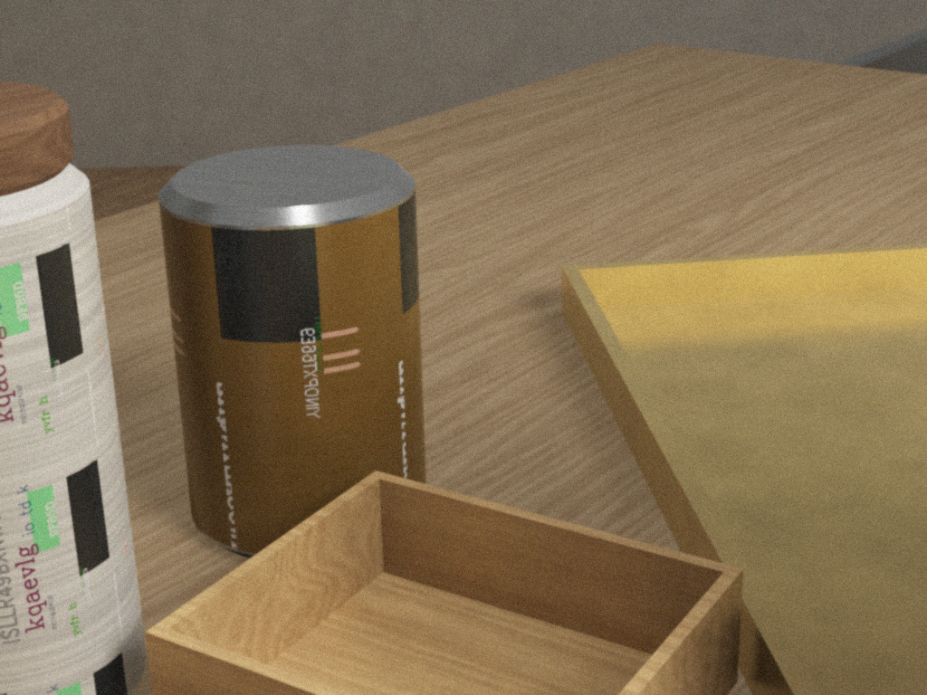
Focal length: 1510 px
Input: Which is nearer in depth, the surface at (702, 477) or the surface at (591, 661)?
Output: the surface at (591, 661)
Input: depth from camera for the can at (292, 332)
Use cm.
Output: 41.5cm
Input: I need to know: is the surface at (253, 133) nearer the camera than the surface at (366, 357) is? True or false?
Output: false
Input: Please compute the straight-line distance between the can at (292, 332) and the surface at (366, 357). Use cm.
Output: 2.3cm
